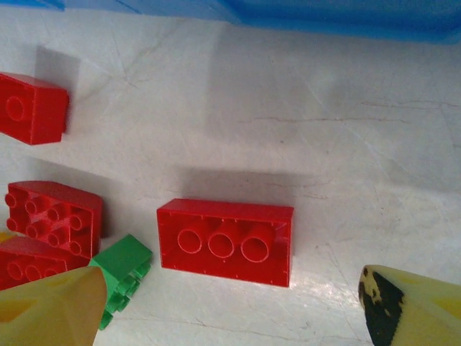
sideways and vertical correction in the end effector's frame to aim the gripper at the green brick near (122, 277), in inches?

Left by 2.2 inches / down by 1.6 inches

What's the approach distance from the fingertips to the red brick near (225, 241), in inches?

1.4 inches

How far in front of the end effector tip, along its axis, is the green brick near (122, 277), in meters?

0.039 meters

